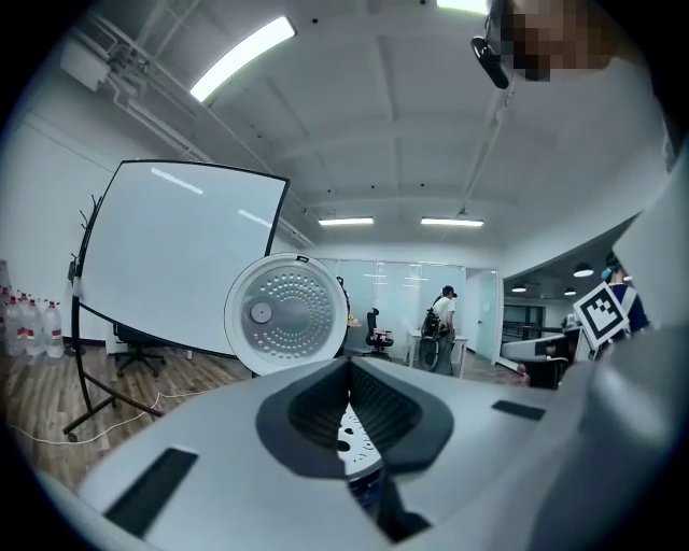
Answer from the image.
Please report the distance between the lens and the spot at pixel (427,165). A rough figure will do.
about 249 centimeters
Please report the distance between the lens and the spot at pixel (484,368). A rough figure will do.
about 257 centimeters
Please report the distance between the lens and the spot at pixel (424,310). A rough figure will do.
about 356 centimeters
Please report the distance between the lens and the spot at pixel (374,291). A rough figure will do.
about 402 centimeters
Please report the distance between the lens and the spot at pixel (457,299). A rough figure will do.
about 339 centimeters
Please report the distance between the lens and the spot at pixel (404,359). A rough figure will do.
about 336 centimeters
